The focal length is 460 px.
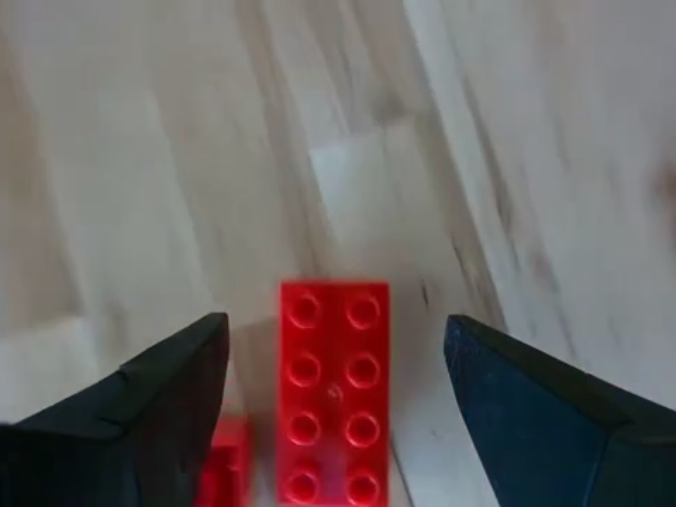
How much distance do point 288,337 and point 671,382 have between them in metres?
0.119

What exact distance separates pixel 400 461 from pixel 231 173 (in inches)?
4.19

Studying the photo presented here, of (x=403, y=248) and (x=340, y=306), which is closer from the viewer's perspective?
(x=340, y=306)

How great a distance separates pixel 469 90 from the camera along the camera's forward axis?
148 millimetres

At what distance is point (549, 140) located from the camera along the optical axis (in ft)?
0.485

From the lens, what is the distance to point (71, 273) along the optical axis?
0.146 metres

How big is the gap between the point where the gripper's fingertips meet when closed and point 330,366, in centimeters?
1.9

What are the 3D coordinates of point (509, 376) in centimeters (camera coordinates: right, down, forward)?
(3.0, 2.2, 8.3)

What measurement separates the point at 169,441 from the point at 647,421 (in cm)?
6.7

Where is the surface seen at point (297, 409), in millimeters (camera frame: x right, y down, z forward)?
(-11, 43, 124)

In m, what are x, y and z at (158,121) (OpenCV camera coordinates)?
(-0.060, -0.044, 0.147)

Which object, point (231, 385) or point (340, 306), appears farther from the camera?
point (231, 385)

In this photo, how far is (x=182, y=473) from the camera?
0.073 metres

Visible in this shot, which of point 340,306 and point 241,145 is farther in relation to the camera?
point 241,145

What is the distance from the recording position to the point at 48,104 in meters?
0.148

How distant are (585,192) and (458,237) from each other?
0.041m

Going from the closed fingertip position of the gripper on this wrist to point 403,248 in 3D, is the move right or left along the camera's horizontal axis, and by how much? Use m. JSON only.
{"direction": "right", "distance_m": 0.019}

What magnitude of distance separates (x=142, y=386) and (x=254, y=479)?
9.4cm

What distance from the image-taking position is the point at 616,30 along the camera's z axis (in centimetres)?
14.9

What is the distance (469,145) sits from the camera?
14.8 cm

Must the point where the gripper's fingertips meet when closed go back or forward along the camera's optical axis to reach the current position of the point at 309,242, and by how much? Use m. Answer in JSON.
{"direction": "forward", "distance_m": 0.037}

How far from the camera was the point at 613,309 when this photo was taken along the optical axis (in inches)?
5.75

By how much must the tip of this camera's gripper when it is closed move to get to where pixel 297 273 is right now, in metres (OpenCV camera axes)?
(-0.015, -0.014, 0.036)

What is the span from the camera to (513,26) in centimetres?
14.9

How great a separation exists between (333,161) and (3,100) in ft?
0.378
